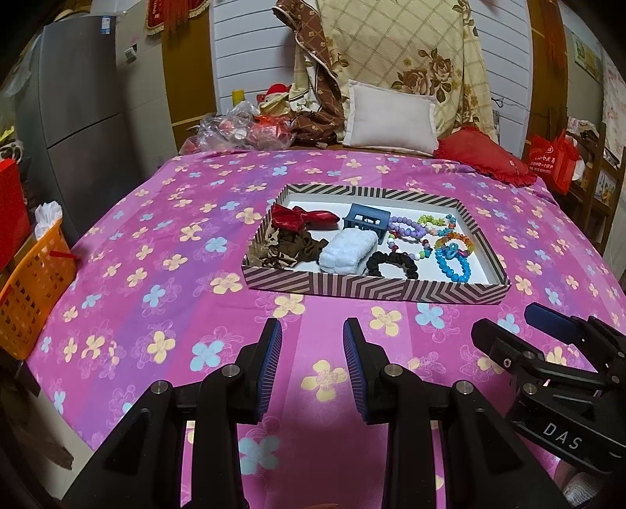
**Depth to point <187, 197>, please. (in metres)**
approximately 0.511 metres

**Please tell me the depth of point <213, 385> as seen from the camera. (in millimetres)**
approximately 68 millimetres

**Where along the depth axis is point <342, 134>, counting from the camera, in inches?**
approximately 35.4 inches

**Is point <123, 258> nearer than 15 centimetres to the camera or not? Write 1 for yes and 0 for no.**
0

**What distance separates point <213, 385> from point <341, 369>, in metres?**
approximately 0.163 metres

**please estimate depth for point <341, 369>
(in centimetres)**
approximately 20.9 centimetres

